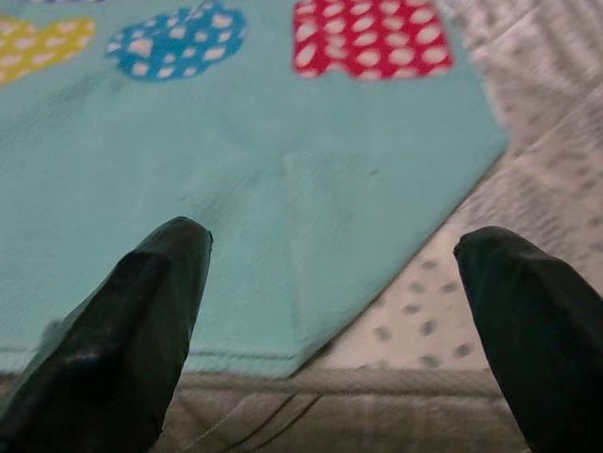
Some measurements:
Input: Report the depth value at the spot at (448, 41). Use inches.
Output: 13.3 inches.
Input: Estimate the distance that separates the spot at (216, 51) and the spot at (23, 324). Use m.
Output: 0.261 metres.
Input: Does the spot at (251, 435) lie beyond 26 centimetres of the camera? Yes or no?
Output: No.
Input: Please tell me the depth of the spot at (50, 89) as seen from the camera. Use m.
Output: 0.313 metres.
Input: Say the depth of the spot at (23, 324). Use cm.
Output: 18.5 centimetres.
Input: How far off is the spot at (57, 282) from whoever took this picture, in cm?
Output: 19.9 centimetres.
